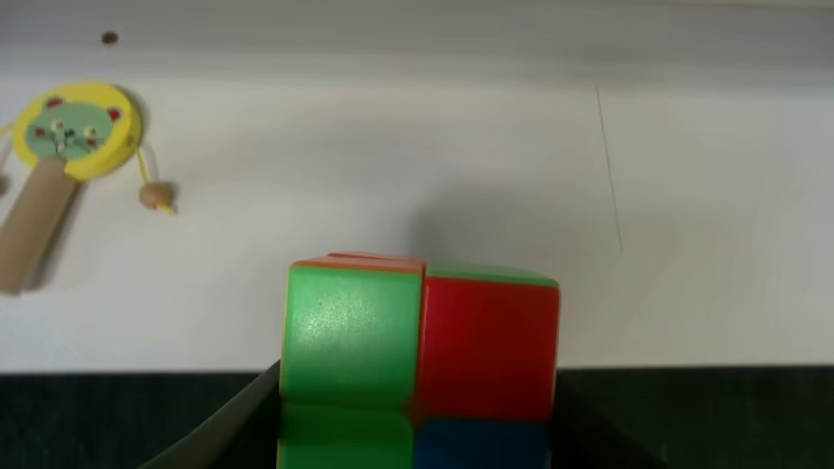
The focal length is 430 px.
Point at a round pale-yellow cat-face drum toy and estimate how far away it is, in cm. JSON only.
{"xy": [76, 130], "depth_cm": 18.7}
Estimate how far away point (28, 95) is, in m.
0.201
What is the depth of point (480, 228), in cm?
19.2
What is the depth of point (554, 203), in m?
0.198
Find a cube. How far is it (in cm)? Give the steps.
Pixel: (490, 306)
Endpoints: (483, 418), (493, 269)
Apparent size = √((493 − 483)² + (418 − 269)²) = 149 px
True size ≈ 2.7 cm
Distance from the camera = focal length × true size / apparent size = 430 × 2.7 / 149 = 7.8 cm
